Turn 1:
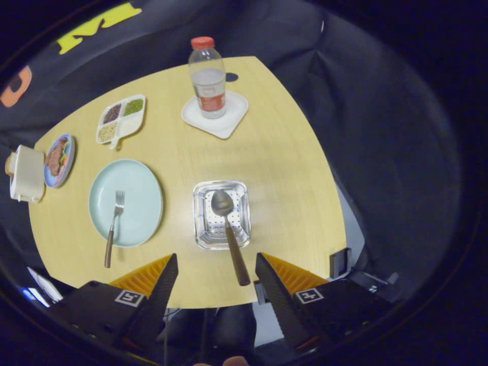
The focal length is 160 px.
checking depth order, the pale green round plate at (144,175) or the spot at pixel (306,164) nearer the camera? The pale green round plate at (144,175).
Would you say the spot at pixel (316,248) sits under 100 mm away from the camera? No.
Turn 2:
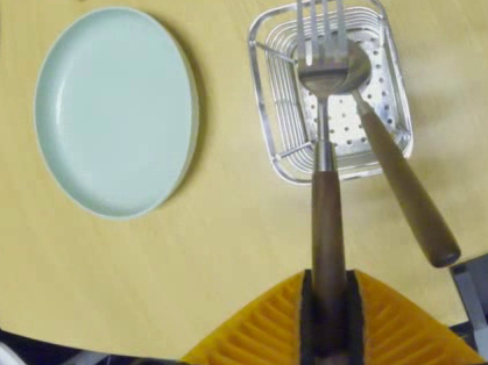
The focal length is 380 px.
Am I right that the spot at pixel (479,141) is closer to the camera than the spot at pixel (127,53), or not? Yes.
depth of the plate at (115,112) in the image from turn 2 332 mm.
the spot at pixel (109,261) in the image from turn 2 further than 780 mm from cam No.
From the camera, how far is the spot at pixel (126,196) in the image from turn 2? 341 mm.
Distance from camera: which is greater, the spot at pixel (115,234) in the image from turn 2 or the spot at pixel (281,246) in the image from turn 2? The spot at pixel (115,234) in the image from turn 2.
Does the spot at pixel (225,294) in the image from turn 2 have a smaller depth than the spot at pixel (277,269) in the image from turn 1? No.
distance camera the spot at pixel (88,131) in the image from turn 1 313 mm.
